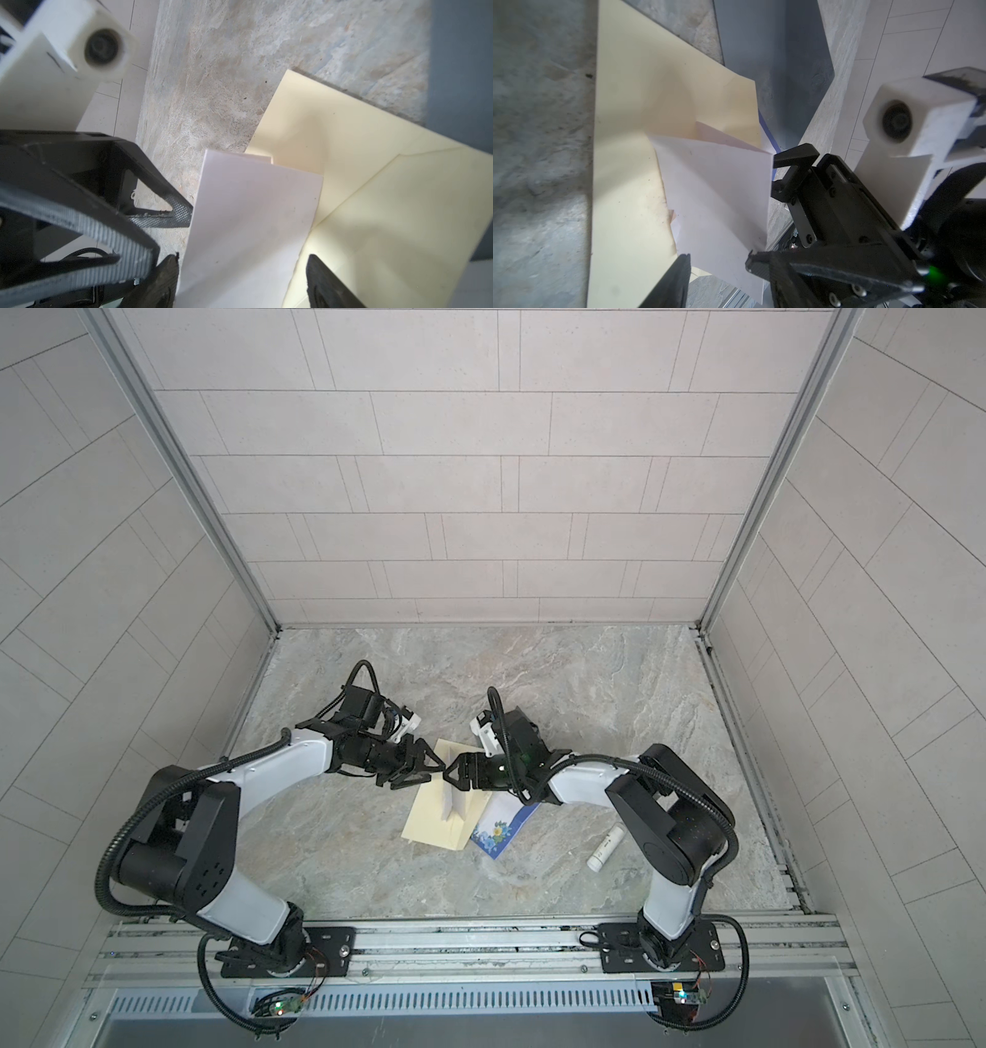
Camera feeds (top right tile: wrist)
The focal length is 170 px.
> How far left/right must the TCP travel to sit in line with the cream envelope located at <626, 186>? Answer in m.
Best guess: 0.071m to the left.
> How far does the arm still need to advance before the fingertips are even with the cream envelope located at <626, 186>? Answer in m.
I'd say 0.040m.
